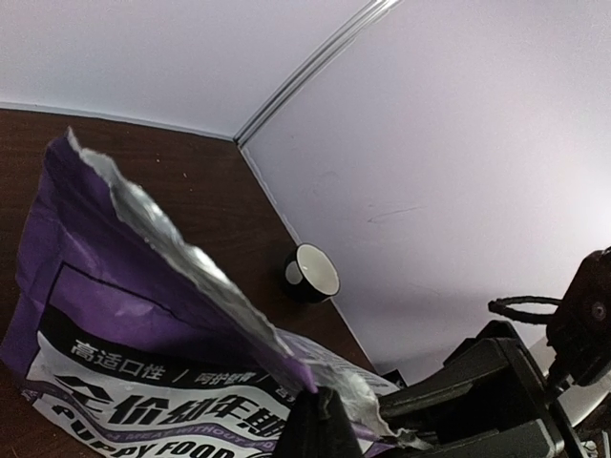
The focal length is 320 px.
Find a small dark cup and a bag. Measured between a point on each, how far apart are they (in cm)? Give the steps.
Small dark cup: pixel (310, 277), depth ≈ 55.8 cm
Bag: pixel (135, 345), depth ≈ 9.9 cm
Difference across the image ≈ 6.6 cm
Depth difference = 55.8 - 9.9 = 45.9 cm
Distance = sqrt(difference across the image^2 + depth difference^2) = sqrt(6.6^2 + 45.9^2) = 46.4 cm
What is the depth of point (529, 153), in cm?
51.3
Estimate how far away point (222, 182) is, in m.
0.638
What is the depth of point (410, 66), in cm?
61.0
